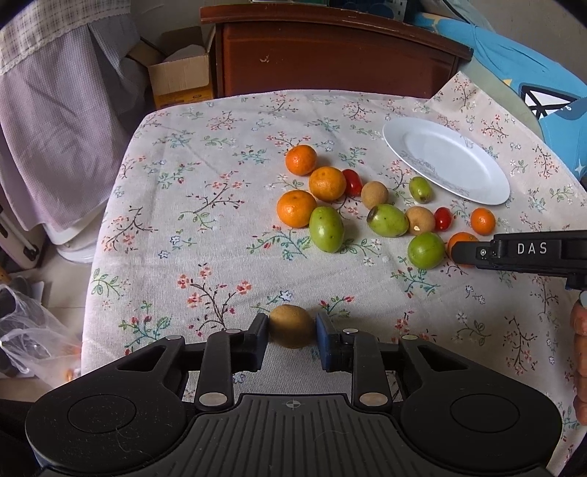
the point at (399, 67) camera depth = 0.391 m.
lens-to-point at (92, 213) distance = 0.480 m.
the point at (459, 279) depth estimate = 0.211 m.
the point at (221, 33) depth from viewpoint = 0.304 m.
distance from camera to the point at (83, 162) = 0.405 m.
